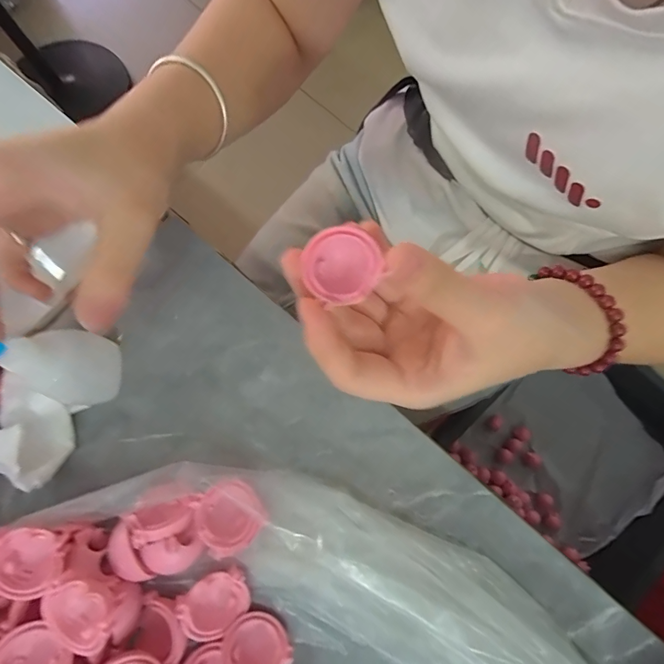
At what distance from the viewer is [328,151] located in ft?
1.52

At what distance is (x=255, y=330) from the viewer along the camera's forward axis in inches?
8.98

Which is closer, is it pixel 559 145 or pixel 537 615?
pixel 537 615

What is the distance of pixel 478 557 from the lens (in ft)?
0.64

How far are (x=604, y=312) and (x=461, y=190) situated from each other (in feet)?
0.52

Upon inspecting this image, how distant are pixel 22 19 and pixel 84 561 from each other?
186.5 centimetres

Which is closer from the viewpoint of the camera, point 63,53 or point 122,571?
point 122,571

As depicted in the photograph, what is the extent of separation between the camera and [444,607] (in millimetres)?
173

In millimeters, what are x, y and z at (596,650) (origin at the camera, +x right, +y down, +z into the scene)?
(129, 155, 190)

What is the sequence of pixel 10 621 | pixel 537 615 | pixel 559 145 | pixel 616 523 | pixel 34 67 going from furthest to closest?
pixel 34 67 → pixel 616 523 → pixel 559 145 → pixel 537 615 → pixel 10 621

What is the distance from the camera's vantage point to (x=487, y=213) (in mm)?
325

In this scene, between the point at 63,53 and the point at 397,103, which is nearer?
the point at 397,103

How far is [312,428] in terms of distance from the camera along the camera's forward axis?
0.707ft

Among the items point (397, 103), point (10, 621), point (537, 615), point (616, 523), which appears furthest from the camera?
point (616, 523)

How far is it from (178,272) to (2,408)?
11.2cm

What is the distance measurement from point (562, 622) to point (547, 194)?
0.24 m

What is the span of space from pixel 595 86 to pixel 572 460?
0.81 m

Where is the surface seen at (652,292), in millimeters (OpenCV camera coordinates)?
(220, -27, 269)

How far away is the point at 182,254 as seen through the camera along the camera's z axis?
23.6 centimetres

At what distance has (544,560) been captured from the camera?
0.20 metres

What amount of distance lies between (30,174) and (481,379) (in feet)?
0.68

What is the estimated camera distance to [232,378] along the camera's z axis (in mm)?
221

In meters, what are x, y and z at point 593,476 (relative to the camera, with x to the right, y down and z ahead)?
(0.524, 0.289, 0.785)
